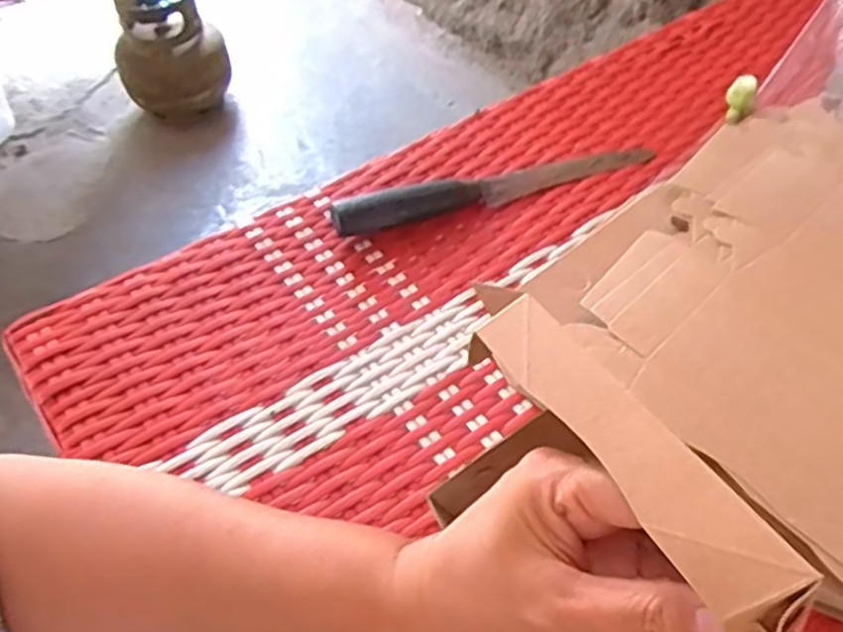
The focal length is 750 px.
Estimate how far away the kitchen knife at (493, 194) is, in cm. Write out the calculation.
Edge pixels: (330, 220), (653, 154)
Physical span parallel to the image plane ≈ 23.8 cm
Span in pixels = √((653 - 330)² + (220 - 154)²) = 330 px
Distance = focal length × physical span / span in pixels = 750 × 23.8 / 330 = 54.1 cm
